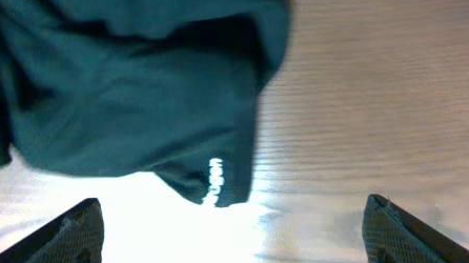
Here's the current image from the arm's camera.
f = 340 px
### To end up at the logo, should the black fabric at (110, 39) be nudged left or right?
right

### If someone slid the logo over to the black fabric at (110, 39), would it travel up or down in the frame?
up

### Assess: does a 12cm forward motion of the gripper take the fingertips past the black fabric at (110, 39)? (Y/N)
N.

